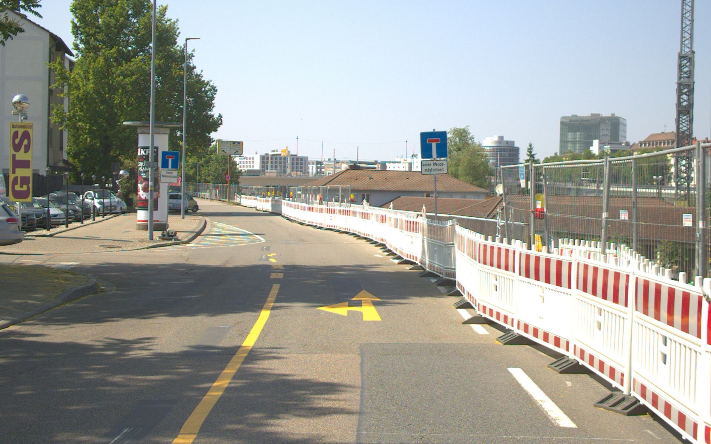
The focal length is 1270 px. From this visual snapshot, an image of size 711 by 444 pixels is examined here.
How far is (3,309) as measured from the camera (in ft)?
56.4

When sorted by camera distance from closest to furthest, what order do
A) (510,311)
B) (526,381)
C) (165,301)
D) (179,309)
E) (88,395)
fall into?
1. (88,395)
2. (526,381)
3. (510,311)
4. (179,309)
5. (165,301)

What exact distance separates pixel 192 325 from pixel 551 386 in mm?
6266

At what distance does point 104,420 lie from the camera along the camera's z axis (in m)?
8.85

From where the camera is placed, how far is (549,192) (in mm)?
15792

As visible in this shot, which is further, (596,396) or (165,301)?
(165,301)

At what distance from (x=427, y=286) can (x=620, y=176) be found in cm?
956

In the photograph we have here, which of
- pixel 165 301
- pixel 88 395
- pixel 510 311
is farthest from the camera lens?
pixel 165 301

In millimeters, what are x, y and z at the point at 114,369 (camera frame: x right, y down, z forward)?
(-2192, 1392, 11678)

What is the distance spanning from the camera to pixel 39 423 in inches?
349

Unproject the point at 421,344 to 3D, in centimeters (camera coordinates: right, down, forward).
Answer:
(74, 137, 1376)

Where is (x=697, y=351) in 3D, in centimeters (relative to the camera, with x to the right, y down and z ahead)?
(209, 81, 771)

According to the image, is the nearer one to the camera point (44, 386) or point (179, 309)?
point (44, 386)

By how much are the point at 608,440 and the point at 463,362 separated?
3.95 meters

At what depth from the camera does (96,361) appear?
12393 mm

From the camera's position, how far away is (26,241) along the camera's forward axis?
113 ft

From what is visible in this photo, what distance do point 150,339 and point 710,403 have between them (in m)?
8.43

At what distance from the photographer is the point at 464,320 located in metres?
16.4

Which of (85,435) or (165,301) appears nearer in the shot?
(85,435)

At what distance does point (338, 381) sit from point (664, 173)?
10.7 feet

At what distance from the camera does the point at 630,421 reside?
29.8 ft

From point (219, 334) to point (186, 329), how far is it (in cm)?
74

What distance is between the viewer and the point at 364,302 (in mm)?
19070
